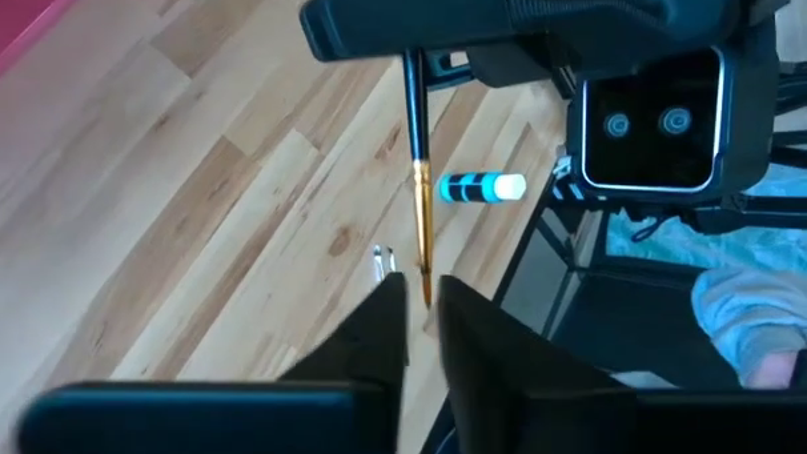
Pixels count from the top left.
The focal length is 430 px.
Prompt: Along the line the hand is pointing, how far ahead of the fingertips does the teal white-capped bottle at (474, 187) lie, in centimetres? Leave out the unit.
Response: 37.1

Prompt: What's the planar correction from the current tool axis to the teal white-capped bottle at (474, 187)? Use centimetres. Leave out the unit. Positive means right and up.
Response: +9.0, -6.8

